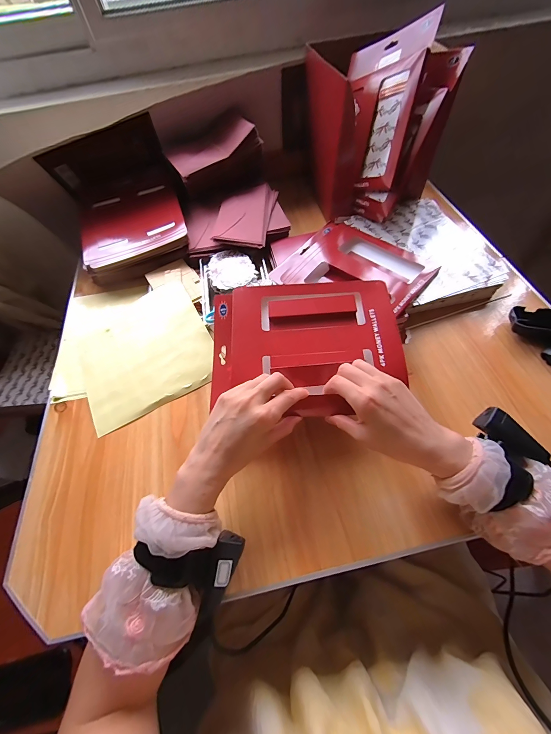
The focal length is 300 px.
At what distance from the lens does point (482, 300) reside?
0.52 meters

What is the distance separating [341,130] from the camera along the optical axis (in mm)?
509

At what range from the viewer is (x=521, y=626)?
88.9 centimetres

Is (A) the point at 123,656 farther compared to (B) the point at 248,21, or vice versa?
(B) the point at 248,21

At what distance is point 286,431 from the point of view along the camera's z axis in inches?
14.09

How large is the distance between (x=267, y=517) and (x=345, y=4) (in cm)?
97.0

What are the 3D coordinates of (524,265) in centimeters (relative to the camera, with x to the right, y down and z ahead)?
(123.7, -50.5, 146.8)

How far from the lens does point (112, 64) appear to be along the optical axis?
601 mm

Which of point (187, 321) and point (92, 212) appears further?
point (92, 212)

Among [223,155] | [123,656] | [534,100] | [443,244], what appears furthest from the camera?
[534,100]

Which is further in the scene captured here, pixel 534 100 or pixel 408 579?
pixel 534 100

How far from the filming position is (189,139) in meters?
0.66

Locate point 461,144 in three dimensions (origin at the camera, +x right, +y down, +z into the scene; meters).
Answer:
(0.850, -1.015, 1.348)

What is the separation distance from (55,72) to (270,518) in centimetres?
90.2

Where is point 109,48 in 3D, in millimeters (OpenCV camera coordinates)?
(-327, -629, 583)

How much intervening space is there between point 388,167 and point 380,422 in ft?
1.53

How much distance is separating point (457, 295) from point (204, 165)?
1.788 ft

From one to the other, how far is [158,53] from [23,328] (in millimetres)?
818

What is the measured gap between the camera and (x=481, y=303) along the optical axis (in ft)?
1.70

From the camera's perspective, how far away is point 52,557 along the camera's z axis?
1.171 feet

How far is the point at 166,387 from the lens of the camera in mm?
465

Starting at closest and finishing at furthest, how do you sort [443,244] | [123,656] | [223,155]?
[123,656]
[443,244]
[223,155]

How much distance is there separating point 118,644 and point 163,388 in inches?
11.63
